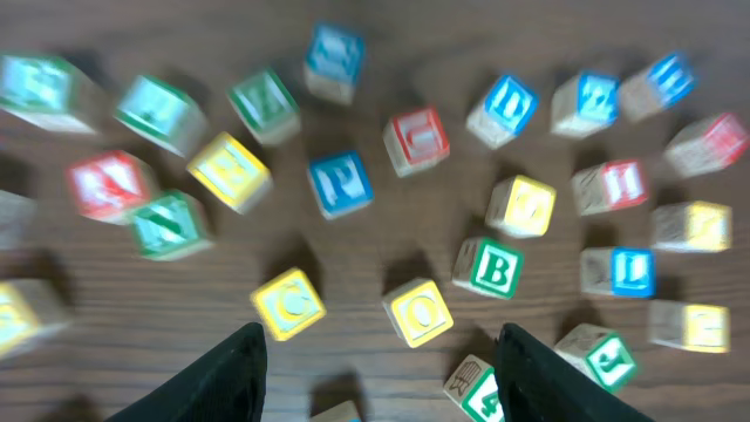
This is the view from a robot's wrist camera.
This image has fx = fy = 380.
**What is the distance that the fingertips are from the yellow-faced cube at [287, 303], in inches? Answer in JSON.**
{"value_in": 5.0}

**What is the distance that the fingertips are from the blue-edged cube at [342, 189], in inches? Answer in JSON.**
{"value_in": 5.5}

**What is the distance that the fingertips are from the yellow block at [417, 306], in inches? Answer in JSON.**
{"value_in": 5.2}

